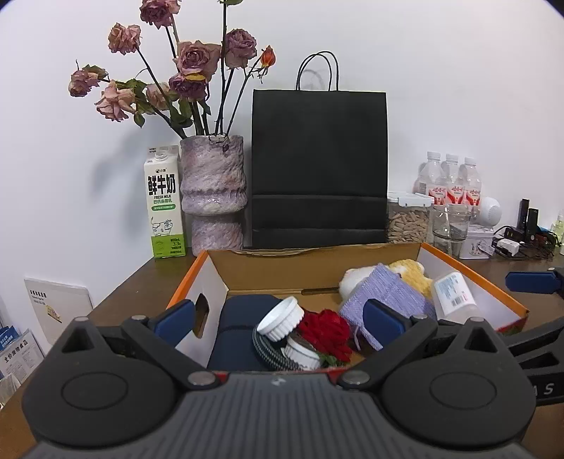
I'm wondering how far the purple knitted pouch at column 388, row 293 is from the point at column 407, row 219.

~291 mm

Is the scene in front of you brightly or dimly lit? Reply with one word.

Brightly

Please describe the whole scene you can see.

An open cardboard box holding an assortment of items, some dark, red, lavender and yellow, sits on a dark brown table against a white wall. Behind it are a tall vase of dried-looking flowers, a carton, a black bag with handles and some clear plastic bottles. Black gripper parts show along the bottom and right edges.

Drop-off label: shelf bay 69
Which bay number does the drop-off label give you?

Shelf bay 69

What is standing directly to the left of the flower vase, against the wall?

It is a tall white and green carton with black print on it.

